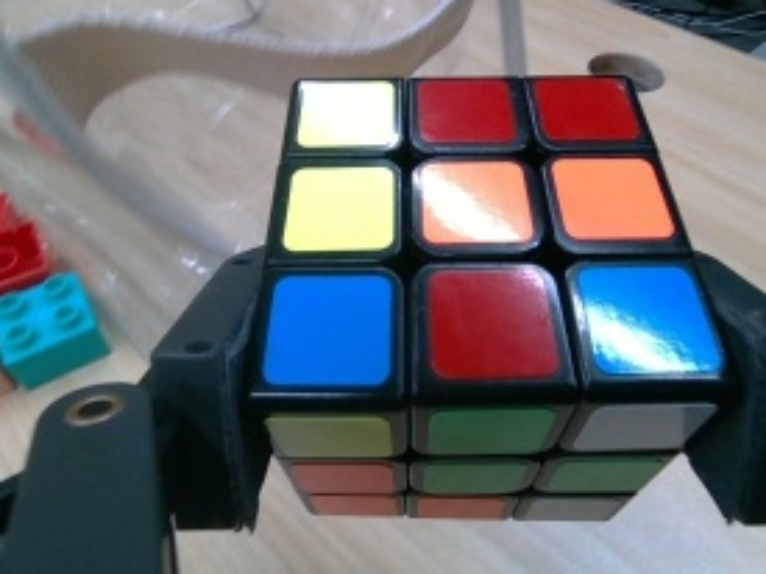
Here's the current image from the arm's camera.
### Is the multicoloured puzzle cube at (491,366) small enough across to fit a 1 in opening? True or false?
False.

### How far back from the lens is the multicoloured puzzle cube at (491,366)?
3 in.

